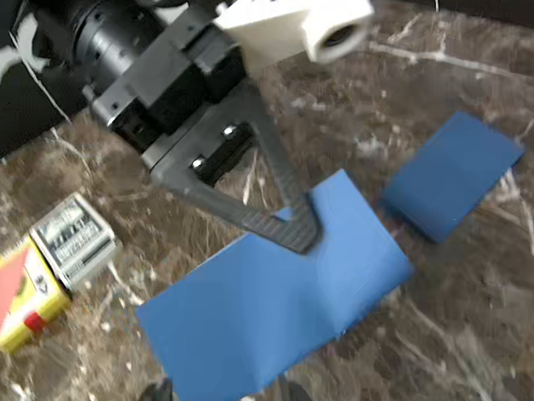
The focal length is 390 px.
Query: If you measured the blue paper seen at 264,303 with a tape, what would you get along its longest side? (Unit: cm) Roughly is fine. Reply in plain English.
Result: The maximum extent of the blue paper seen at 264,303 is roughly 12 centimetres.
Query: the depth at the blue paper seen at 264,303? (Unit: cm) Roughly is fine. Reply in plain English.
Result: In this image, the depth of the blue paper seen at 264,303 is roughly 18 centimetres.
